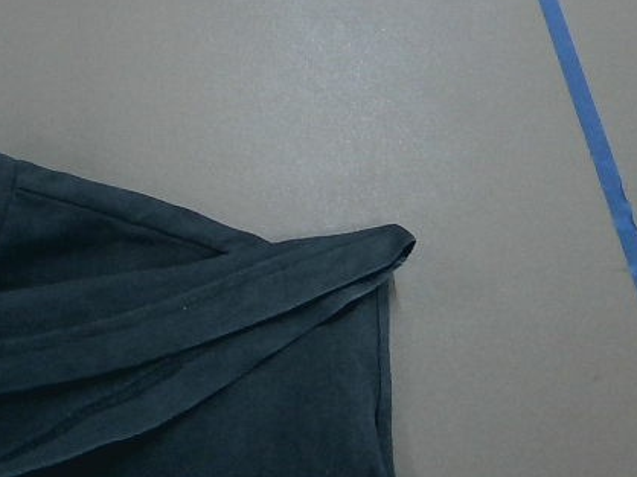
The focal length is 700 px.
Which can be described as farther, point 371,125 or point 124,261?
point 371,125

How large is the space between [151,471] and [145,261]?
8.6 centimetres

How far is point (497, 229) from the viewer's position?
326mm

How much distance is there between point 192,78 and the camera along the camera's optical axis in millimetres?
342

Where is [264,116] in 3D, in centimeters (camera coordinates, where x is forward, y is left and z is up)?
(33.8, 2.6, 5.9)

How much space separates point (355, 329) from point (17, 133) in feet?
0.606

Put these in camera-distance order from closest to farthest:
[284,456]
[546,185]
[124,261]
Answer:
[284,456] < [124,261] < [546,185]

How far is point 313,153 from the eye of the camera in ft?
1.092

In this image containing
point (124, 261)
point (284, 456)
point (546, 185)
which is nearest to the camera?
point (284, 456)

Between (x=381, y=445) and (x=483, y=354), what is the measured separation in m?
0.059

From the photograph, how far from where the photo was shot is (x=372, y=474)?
11.08 inches

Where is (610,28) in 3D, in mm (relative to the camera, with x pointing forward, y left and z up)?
(369, -148, 108)

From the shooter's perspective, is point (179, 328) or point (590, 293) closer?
point (179, 328)

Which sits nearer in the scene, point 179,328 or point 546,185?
point 179,328

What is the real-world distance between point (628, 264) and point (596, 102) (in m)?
0.082

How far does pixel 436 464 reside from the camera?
0.290m

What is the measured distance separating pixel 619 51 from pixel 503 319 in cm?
15.7

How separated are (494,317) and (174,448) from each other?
0.145 metres

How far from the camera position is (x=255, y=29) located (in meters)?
0.354

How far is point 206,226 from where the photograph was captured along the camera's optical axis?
31.3cm

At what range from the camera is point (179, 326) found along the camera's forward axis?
290 millimetres

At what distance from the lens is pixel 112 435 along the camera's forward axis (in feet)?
0.924

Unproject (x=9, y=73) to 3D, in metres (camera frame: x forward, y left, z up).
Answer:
(0.336, 0.154, 0.082)
